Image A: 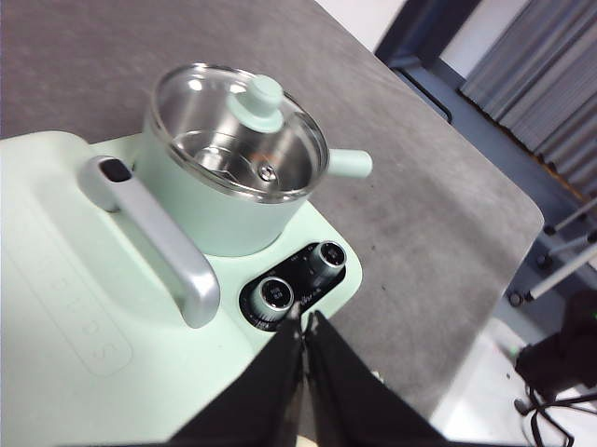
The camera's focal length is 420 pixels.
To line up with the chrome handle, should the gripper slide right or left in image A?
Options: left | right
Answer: left
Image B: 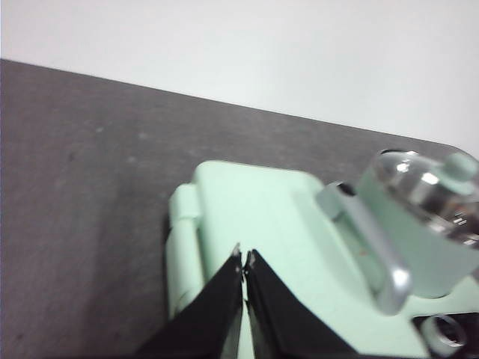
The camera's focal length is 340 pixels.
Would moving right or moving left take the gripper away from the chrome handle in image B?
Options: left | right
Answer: left
